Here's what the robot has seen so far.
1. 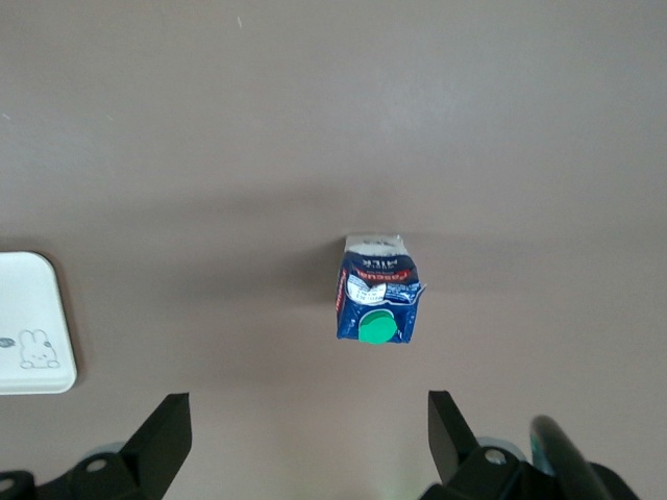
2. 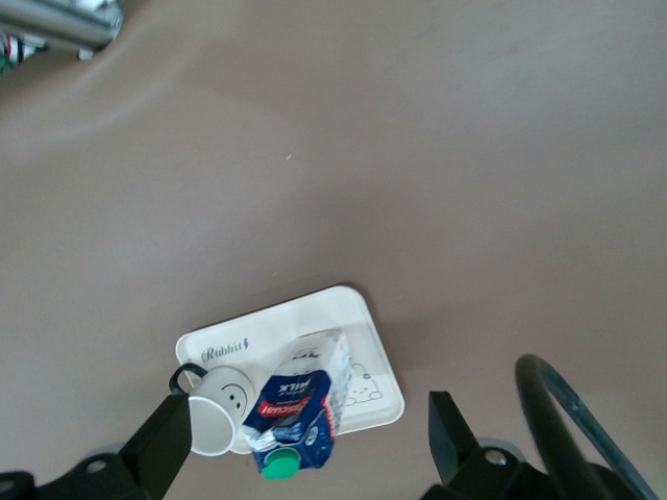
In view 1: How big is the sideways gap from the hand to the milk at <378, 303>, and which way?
Right: 4.9 centimeters

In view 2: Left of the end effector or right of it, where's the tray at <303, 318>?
Left

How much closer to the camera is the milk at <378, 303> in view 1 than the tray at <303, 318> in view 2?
22.0 centimeters

